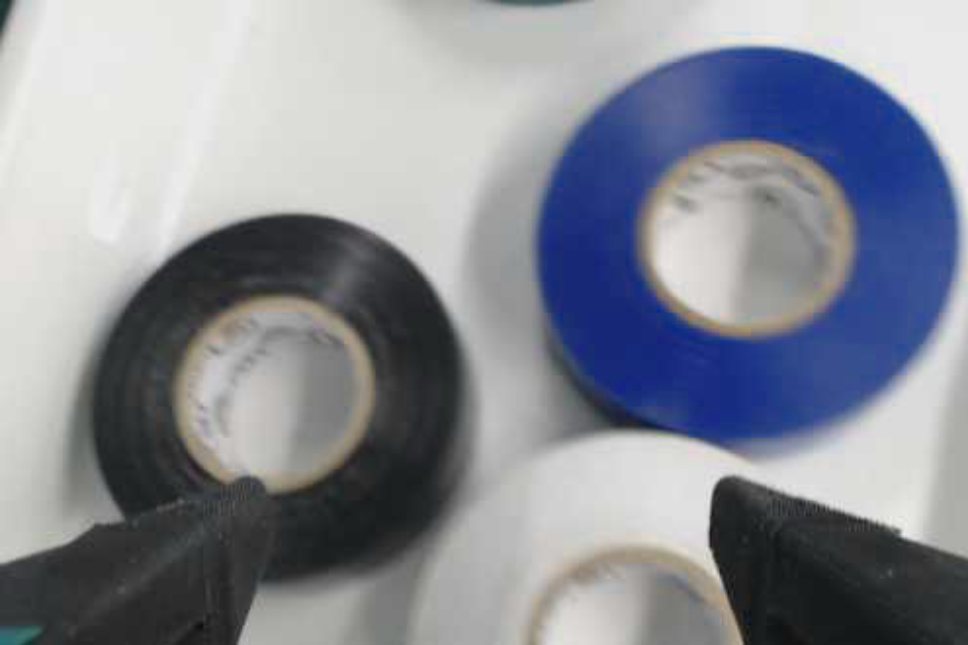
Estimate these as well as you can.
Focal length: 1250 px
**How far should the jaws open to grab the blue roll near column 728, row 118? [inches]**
2.8in

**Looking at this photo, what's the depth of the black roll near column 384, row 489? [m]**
0.220m

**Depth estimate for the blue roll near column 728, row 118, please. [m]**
0.223m

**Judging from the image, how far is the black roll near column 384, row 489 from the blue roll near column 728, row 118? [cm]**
9.1cm

